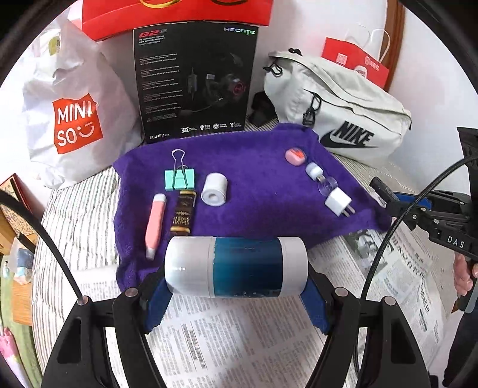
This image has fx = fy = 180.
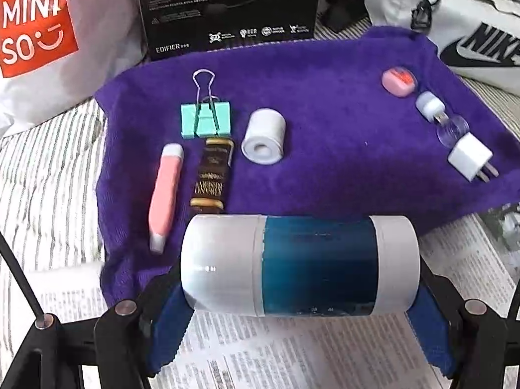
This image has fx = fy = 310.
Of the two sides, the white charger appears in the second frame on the right.
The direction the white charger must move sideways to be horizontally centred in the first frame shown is left.
